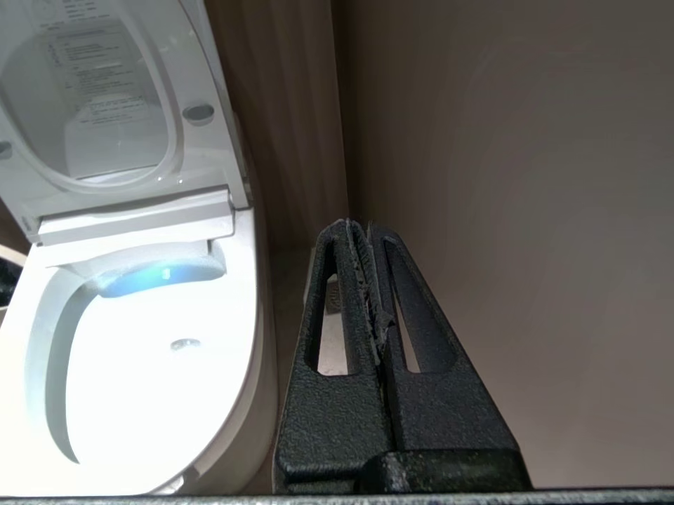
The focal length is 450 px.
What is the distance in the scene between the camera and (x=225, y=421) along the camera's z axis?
0.525 metres

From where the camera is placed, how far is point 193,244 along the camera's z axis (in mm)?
734

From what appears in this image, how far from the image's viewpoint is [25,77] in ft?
2.080

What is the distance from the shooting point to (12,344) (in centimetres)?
61.5

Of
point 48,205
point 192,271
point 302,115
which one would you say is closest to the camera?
point 48,205

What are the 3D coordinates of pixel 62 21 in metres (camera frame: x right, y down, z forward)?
(-0.388, -0.327, 0.617)

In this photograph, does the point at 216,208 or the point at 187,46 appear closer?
the point at 187,46

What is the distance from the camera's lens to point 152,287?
820 mm

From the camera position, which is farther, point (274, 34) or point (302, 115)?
point (302, 115)

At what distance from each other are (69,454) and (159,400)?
0.170 meters

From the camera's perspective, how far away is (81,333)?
0.758 metres

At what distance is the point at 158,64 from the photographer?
591 millimetres

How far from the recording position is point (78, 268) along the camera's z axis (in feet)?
2.367

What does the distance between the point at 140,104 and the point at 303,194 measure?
19.49 inches

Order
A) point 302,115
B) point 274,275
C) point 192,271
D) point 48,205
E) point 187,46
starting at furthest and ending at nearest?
point 274,275
point 302,115
point 192,271
point 48,205
point 187,46

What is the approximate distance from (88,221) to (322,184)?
55.7 cm

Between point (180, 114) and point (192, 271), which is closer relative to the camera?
point (180, 114)

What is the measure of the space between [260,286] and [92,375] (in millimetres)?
337

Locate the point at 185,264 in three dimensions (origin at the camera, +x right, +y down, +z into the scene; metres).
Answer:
(-0.269, 0.021, 0.788)

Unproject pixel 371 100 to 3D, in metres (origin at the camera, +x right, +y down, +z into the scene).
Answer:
(0.058, -0.262, 0.780)

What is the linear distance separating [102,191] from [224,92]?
0.255 m

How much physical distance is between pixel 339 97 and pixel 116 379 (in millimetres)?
695

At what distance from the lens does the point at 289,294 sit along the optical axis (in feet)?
3.881
